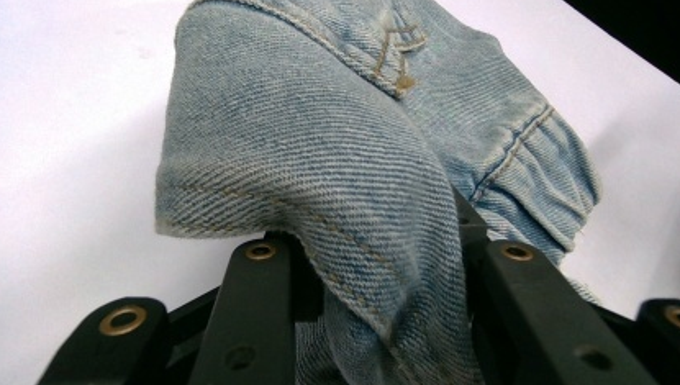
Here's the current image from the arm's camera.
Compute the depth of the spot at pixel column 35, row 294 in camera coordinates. 5.0 inches
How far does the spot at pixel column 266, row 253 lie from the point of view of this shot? 3.0 inches
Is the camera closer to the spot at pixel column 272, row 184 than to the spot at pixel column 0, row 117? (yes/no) yes
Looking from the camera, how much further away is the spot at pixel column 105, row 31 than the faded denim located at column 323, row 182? 4.9 inches
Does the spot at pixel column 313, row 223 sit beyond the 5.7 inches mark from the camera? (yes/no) no
